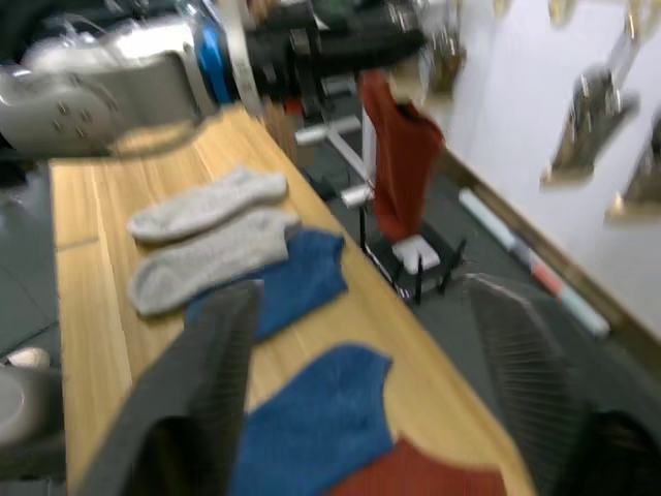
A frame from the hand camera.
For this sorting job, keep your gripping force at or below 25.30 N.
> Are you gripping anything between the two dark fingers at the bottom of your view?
No, there is nothing held between those fingers.
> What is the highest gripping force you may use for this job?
The highest gripping force allowed is 25.30 N.
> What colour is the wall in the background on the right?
The wall is white.
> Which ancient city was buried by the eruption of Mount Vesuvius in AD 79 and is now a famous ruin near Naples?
Pompeii
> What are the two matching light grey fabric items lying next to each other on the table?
A pair of socks
> Let me know the depth of the point at <298, 290>. No need to be exact.
40 centimetres
> How far from the point at <314, 291> is the point at <387, 462>? No need to be exact.
16 centimetres
